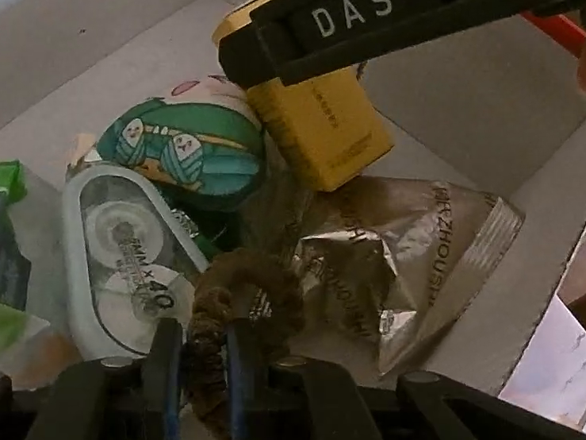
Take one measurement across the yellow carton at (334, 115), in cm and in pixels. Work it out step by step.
Real size ≈ 3.6 cm
Endpoints: (278, 145), (368, 98)
Size in pixels = √((368 - 278)² + (145 - 98)²) = 102 px
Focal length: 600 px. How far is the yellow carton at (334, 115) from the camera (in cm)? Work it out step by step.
Depth = focal length · real size / size in pixels = 600 · 3.6 / 102 = 21.2 cm
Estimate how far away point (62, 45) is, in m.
0.26
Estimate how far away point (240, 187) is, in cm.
20.3
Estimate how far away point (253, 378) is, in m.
0.10
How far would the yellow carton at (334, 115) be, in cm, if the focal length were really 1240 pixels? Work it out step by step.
Depth = focal length · real size / size in pixels = 1240 · 3.6 / 102 = 43.8 cm
